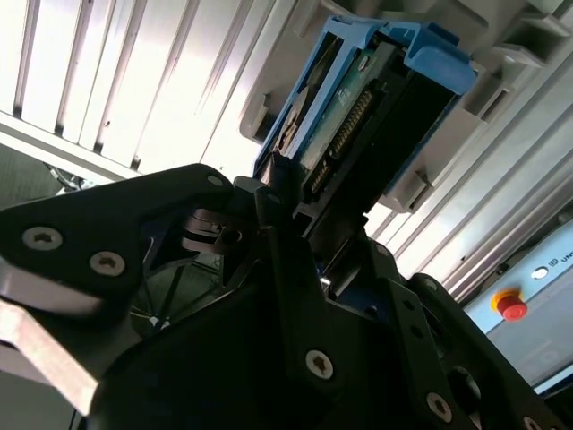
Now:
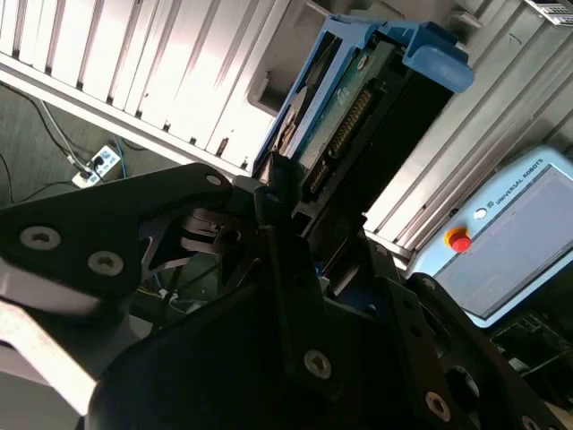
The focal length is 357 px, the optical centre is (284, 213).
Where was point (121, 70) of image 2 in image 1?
[71, 92]
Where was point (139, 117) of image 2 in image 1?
[98, 152]
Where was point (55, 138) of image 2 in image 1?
hidden
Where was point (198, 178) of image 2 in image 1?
on the gripper
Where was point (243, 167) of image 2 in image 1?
hidden
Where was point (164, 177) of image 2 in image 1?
on the gripper
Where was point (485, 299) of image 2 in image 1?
[535, 367]
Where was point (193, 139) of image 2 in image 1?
hidden
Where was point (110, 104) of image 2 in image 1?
[59, 135]
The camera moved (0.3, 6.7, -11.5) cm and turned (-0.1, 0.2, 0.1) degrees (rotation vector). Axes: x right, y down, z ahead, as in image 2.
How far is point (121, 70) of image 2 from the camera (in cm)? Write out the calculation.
In image 1: (71, 92)
Lens distortion: small
Corrected for the turn = (71, 92) rotated by (0.1, -0.2, -0.1) degrees = (69, 91)
Parallax in x = 69 − 121 = -52 px
Pixels from centre = 69 − 284 = -215 px
Depth = (focal length × move right − pixels from centre × move ahead) ÷ parallax = (357 × 0.3 − (-215) × (-11.5)) ÷ (-52) = (107.1 − 2472.5) ÷ (-52) = -2365.4 ÷ (-52) = 45.5 cm
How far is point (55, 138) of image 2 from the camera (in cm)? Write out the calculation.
In image 1: hidden, so can't triangulate
Depth ≈ 136.7 cm
